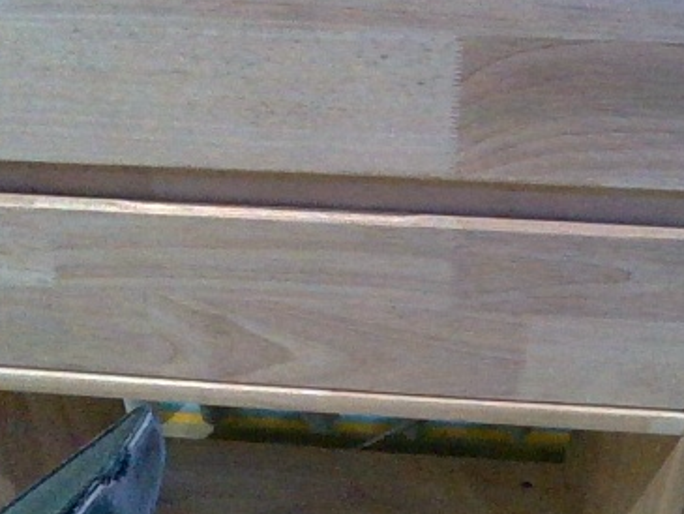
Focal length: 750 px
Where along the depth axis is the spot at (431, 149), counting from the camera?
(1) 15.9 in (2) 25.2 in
1
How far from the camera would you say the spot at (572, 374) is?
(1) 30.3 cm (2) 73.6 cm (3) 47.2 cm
3
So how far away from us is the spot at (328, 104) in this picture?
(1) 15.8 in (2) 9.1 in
1
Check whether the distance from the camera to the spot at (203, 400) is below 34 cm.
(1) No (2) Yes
1
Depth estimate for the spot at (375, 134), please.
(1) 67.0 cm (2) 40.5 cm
2
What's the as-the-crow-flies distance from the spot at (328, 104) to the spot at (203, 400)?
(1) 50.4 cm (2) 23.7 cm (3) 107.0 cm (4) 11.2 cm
2
